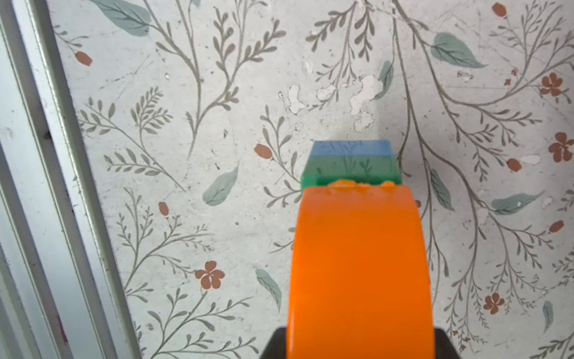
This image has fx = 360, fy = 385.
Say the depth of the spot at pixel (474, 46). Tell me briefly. Around 175 mm.
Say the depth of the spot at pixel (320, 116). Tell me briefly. Around 203 mm.
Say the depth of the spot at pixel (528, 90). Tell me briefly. Around 176 mm.
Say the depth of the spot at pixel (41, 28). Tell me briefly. Around 215 mm.
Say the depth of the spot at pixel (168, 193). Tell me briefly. Around 236 mm.
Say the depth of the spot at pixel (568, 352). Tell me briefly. Around 228 mm.
